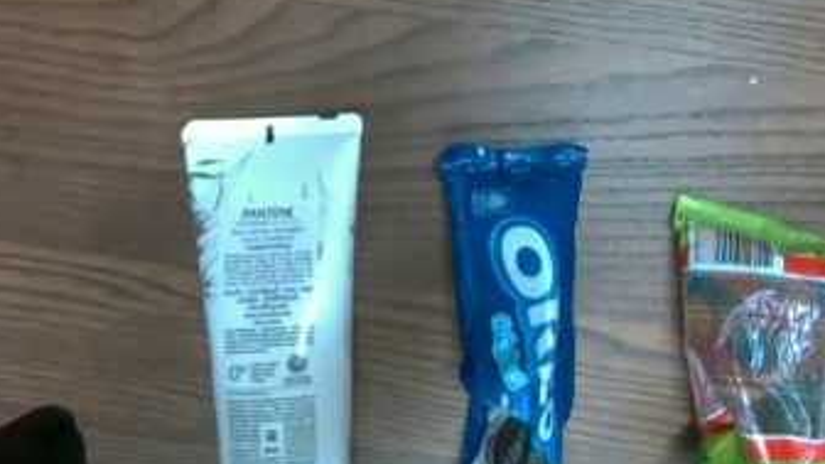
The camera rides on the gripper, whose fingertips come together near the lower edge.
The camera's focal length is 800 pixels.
How much further along its pointing direction must the tool tip go to reach the level of the tube seen at (x=271, y=168)?

About 23.6 cm.

How much further along its pointing direction must the tool tip go to reach the level of the blue Oreo pack seen at (x=509, y=185)?

About 22.3 cm.

Before grasping the tube seen at (x=271, y=168), does the gripper need to go left?

Yes.

Q: lateral offset of the blue Oreo pack seen at (x=509, y=185) from the end effector's fingertips.

Right 0.7 cm.

